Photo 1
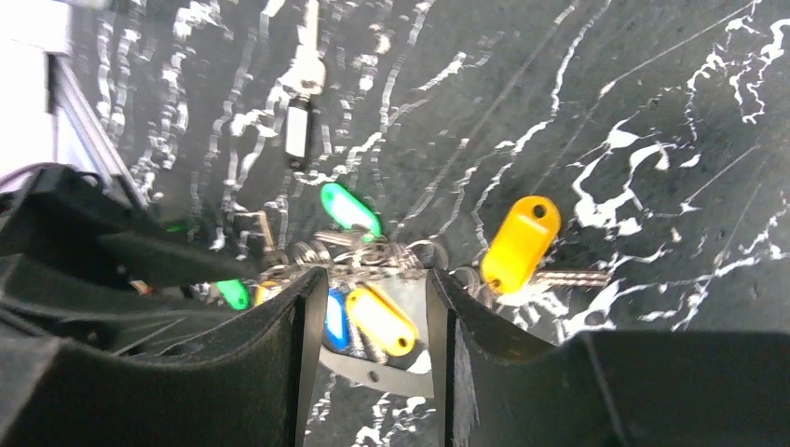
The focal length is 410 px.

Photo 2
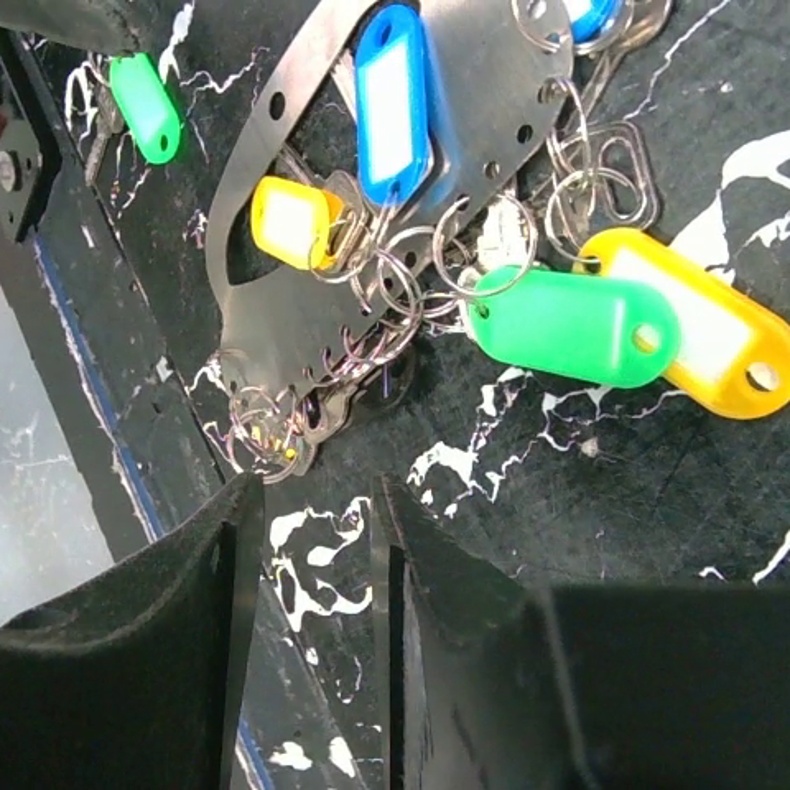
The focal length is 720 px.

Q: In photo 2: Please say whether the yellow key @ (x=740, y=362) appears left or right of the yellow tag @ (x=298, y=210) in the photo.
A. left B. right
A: B
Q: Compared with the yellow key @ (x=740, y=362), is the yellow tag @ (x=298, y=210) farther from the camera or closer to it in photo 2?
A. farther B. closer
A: A
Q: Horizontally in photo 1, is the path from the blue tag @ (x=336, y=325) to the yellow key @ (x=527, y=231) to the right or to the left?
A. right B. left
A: A
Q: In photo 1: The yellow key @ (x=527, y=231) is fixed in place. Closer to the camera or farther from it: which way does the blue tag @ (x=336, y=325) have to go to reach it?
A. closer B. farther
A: A
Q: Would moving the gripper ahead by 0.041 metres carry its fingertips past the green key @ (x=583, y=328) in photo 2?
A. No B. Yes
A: B
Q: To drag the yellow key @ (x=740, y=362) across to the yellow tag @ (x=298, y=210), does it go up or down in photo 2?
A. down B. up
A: B
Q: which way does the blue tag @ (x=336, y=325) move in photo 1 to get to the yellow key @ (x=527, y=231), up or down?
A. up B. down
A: A
